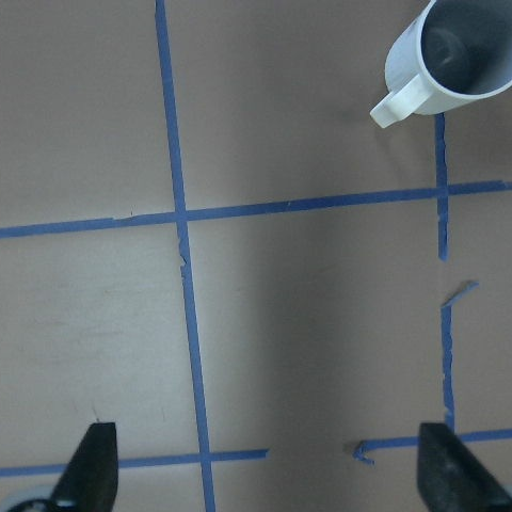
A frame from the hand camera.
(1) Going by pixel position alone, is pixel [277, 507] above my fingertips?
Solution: No.
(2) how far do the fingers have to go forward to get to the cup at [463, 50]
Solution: Looks like 11.5 in.
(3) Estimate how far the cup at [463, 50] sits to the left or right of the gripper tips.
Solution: That's 7.5 in right.
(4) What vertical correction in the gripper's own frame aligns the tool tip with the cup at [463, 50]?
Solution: Move the gripper 8.1 in up.
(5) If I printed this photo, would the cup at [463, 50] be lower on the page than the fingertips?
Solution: No.
